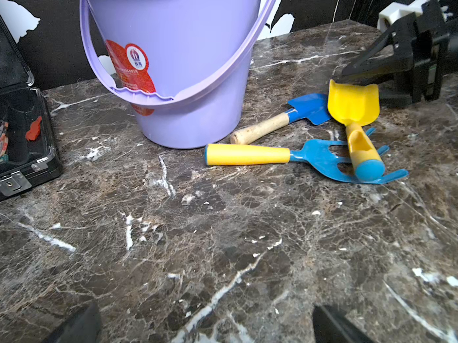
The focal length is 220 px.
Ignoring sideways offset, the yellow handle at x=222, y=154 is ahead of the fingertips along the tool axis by 193 mm.
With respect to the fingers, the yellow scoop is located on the right.
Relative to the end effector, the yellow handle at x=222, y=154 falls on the right.
